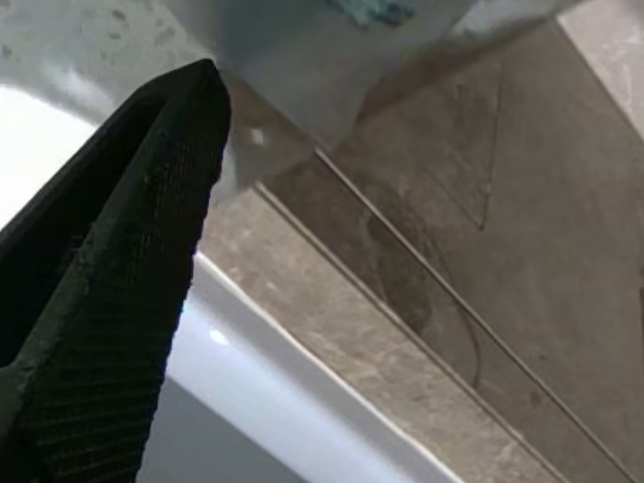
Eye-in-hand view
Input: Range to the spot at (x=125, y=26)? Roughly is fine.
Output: 14 cm.
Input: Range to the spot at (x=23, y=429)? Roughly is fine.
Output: 8 cm.
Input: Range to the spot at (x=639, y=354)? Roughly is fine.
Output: 90 cm.
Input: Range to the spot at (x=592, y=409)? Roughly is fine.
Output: 76 cm.
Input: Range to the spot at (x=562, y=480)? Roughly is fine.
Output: 68 cm.
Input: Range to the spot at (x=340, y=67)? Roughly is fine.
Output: 12 cm.
